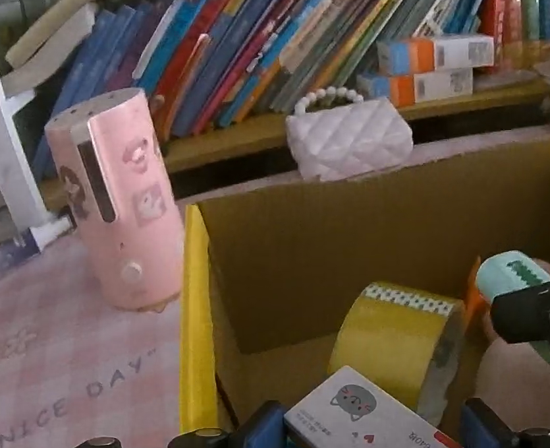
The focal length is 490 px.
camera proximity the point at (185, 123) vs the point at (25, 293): the point at (25, 293)
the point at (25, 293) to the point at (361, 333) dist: 15.7 inches
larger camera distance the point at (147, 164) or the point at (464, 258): the point at (147, 164)
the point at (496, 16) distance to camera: 23.7 inches
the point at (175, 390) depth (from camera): 12.3 inches
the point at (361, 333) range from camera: 8.0 inches
